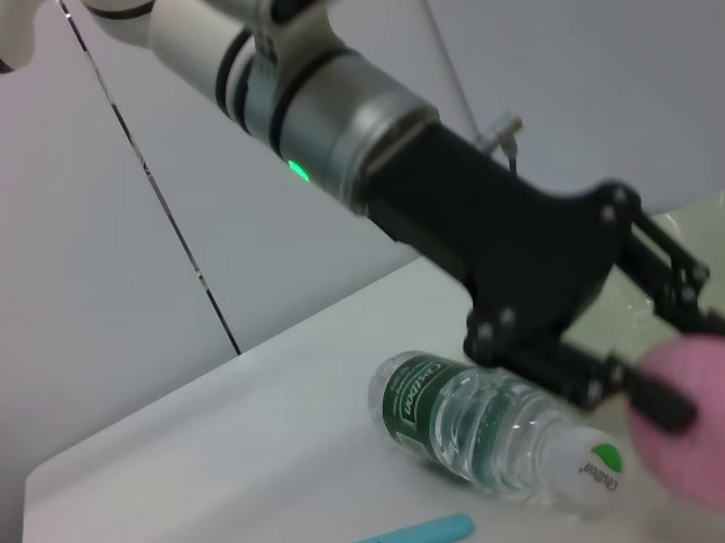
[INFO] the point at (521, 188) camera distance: 31 centimeters.
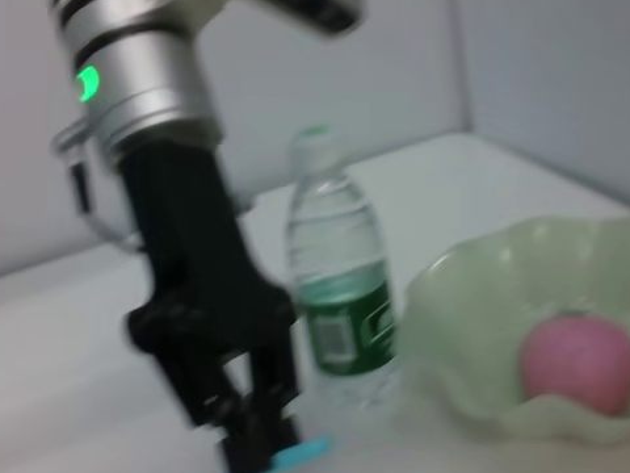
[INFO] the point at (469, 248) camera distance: 56 centimeters.
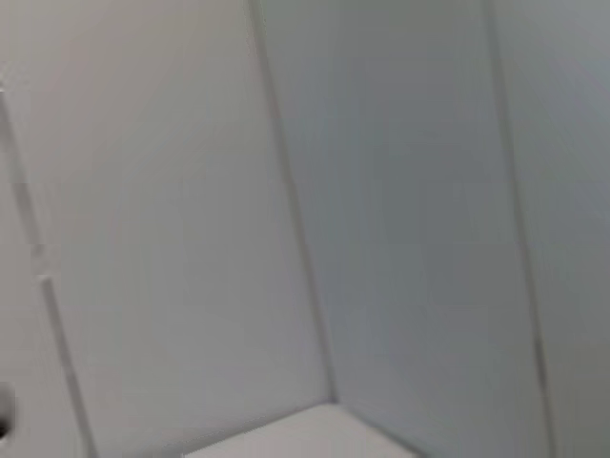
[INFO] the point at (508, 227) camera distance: 51 centimeters.
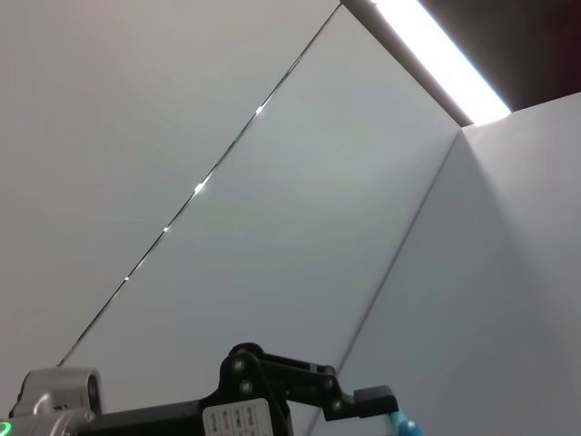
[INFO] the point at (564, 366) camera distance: 61 centimeters.
